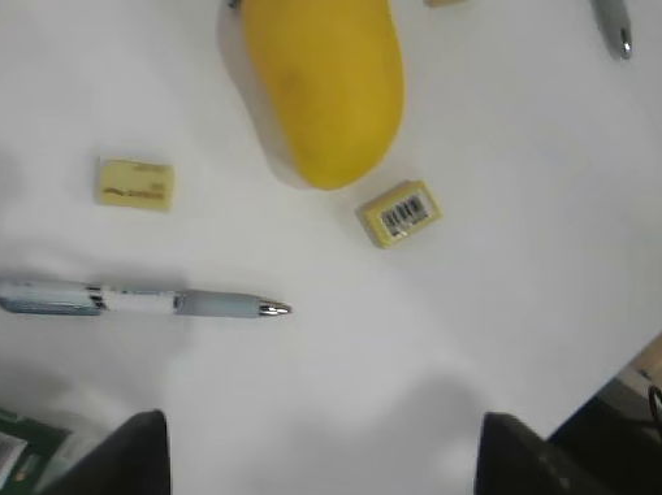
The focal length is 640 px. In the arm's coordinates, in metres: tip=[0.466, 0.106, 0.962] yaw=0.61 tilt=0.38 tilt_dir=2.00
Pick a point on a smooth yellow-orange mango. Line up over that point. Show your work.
Smooth yellow-orange mango: pixel (327, 55)
Spot straight below the gripper: (287, 355)
Gap right in the image ≈ 0.013 m
Gap up in the image ≈ 0.127 m
Image right, in the arm's axes = (cos(yaw), sin(yaw)) = (cos(0.61), sin(0.61)) = (0.820, 0.573)
Image up, in the arm's axes = (-sin(yaw), cos(yaw)) = (-0.573, 0.820)
Move = gap right * image right + gap up * image up = 0.013 * (0.820, 0.573) + 0.127 * (-0.573, 0.820) = (-0.062, 0.112) m
Target = tip + move = (0.466, 0.106) + (-0.062, 0.112) = (0.404, 0.218) m
Length of the move = sqrt((-0.062)^2 + 0.112^2) = 0.128 m
Lined up before the move (within 0.02 m)? 0.128 >= 0.02, so no
